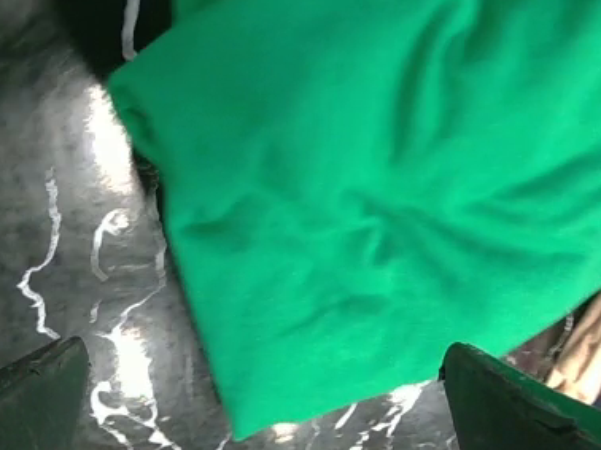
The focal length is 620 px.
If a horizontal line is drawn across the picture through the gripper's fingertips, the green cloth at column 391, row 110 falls above it.
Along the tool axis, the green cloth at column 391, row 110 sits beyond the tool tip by 7.9 cm.
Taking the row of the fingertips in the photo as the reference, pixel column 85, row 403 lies below it.
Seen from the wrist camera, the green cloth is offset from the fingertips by 3.7 cm right.
